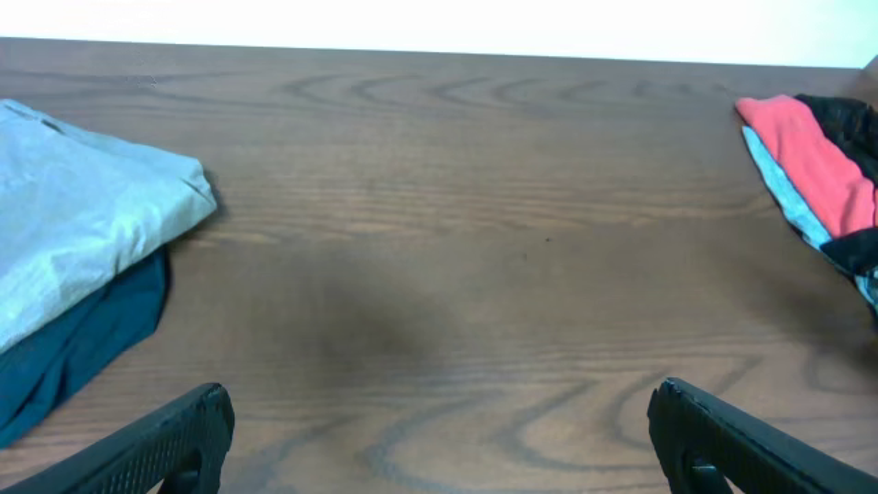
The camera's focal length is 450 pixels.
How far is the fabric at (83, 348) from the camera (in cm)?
34.3
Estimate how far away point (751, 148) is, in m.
0.657
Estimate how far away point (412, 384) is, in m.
0.389
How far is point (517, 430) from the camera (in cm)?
38.0
